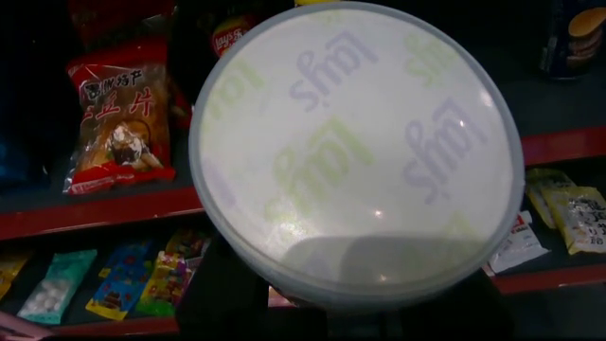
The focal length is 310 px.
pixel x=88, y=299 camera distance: 87.7 cm
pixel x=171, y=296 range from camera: 77.0 cm
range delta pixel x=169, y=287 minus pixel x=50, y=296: -13.0 cm
